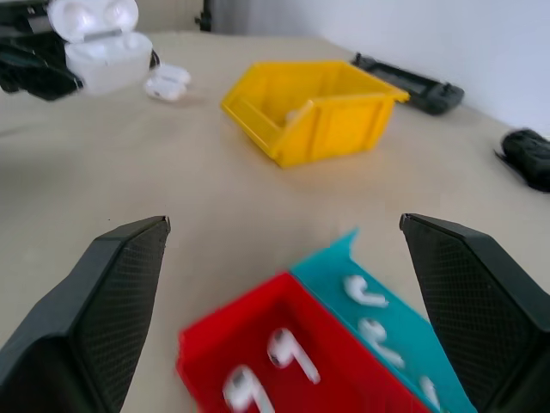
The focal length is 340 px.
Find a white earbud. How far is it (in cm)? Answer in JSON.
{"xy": [284, 348], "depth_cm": 18.5}
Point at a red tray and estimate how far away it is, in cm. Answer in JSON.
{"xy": [229, 339], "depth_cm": 19.7}
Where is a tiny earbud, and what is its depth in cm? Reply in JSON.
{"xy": [356, 286], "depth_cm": 23.0}
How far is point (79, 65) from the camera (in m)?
0.185
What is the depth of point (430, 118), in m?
0.583
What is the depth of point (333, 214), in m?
0.316
